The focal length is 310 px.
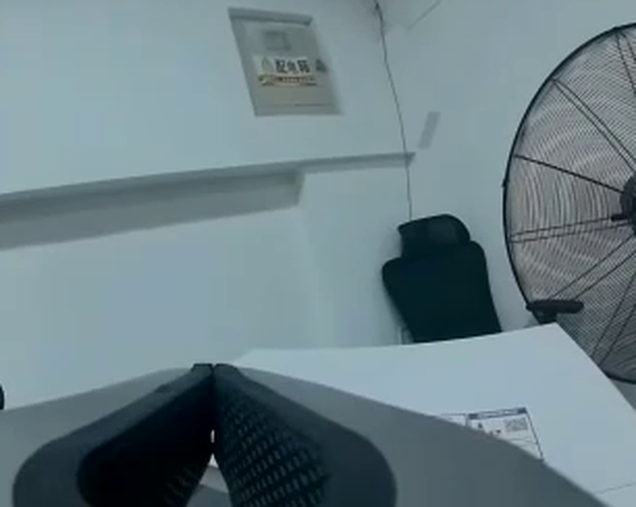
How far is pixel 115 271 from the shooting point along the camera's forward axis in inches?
36.65

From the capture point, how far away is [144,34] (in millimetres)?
880

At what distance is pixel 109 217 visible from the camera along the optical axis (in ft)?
3.024

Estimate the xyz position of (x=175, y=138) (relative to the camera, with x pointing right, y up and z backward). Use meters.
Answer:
(-0.469, 0.394, -0.937)

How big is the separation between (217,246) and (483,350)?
0.969m

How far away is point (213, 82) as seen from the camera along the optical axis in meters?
1.026

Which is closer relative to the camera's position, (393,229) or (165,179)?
(165,179)

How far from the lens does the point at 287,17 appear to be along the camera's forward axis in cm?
127.8

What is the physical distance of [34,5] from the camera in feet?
2.048

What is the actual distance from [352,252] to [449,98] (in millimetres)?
896

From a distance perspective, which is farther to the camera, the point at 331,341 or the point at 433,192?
the point at 433,192

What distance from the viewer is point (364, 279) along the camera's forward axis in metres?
1.413

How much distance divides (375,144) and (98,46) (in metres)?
1.246

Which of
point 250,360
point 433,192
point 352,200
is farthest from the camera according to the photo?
point 433,192

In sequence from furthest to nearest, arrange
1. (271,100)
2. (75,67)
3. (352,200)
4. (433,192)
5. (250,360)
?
(433,192)
(352,200)
(271,100)
(75,67)
(250,360)

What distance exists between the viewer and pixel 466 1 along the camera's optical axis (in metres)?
1.214

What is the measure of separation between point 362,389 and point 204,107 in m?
1.042

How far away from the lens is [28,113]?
0.651 m

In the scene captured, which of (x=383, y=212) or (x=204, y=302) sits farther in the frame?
(x=383, y=212)

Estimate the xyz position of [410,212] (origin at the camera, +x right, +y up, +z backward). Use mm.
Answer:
(458, 191, -1591)

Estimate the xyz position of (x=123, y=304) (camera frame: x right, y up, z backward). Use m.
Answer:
(-0.657, -0.197, -0.944)

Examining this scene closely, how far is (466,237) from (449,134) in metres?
0.503

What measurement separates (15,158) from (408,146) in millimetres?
1697
